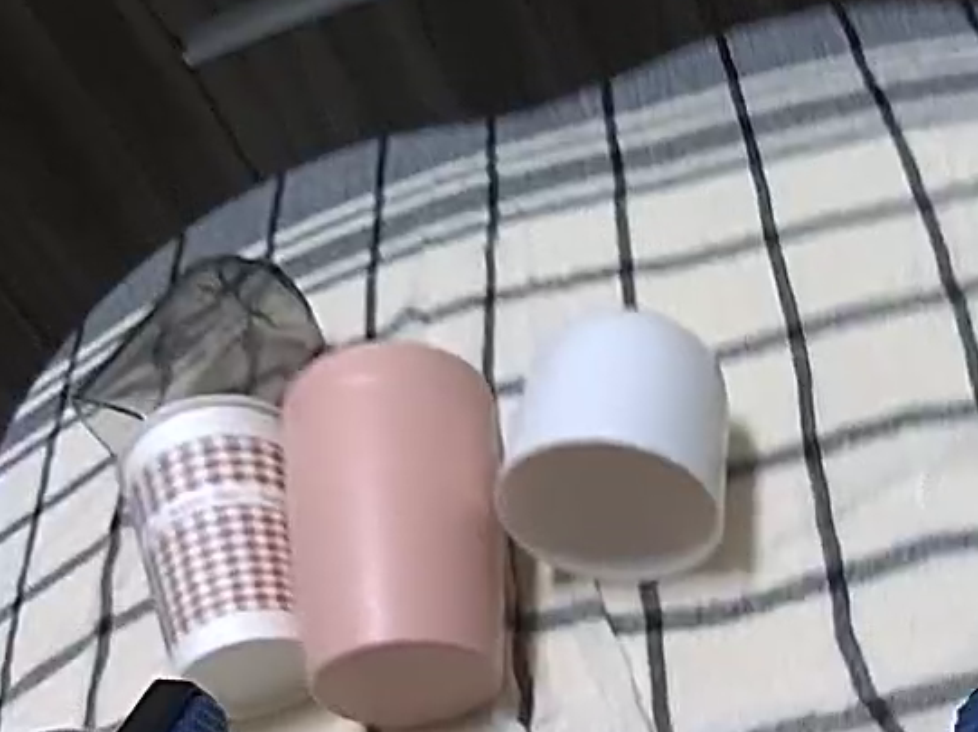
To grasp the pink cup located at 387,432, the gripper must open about 65mm.
